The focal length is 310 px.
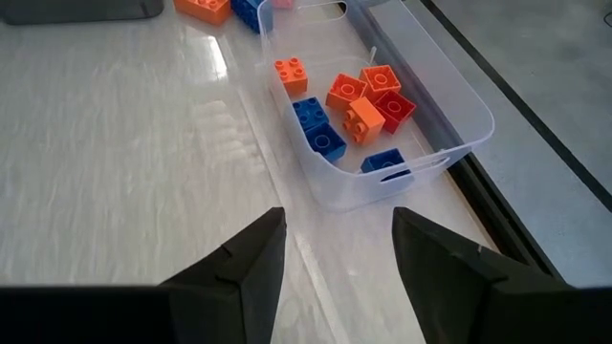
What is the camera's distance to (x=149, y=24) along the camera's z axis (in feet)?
1.228

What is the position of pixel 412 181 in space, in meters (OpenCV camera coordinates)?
(0.091, 0.007, 0.262)

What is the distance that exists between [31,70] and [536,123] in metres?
1.905

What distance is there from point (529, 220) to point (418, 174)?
1.335m

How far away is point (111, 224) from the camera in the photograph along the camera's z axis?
0.250 m

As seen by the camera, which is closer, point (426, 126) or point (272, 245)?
point (272, 245)

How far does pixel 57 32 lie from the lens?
0.354m

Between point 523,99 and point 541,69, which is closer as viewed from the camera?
point 523,99

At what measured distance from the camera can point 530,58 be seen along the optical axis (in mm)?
1803

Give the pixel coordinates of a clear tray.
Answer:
(449, 143)

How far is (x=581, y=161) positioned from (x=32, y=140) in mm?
1947

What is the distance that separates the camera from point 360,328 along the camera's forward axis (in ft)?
0.746

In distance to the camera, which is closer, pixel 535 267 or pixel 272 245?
pixel 272 245

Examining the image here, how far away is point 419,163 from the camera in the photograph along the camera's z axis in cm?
22.3

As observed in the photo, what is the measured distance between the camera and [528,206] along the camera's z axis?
1.302 m

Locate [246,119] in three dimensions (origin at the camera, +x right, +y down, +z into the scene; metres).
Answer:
(-0.058, -0.053, 0.314)

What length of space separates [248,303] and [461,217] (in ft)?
0.863

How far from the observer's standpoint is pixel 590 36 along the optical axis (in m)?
1.962
